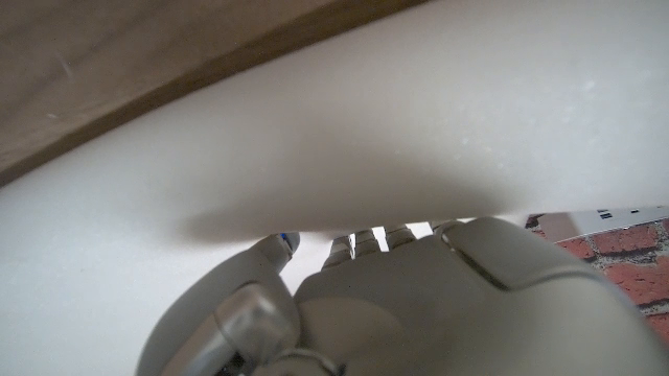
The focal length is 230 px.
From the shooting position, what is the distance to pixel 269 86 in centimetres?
6.3

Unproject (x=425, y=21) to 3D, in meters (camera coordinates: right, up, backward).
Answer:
(0.023, 0.038, -0.056)

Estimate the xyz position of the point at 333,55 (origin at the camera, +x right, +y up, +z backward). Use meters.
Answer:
(0.001, 0.032, -0.059)

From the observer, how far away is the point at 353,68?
0.061 metres

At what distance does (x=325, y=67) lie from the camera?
60mm

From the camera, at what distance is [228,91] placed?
2.56 inches

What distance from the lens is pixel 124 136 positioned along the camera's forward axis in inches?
2.94

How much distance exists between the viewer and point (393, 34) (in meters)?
0.057

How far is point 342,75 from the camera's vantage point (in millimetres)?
62

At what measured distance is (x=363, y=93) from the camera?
2.53 inches

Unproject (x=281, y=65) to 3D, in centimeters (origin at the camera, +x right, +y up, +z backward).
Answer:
(-1.3, 3.1, -6.2)

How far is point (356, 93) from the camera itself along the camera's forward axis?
0.211 feet
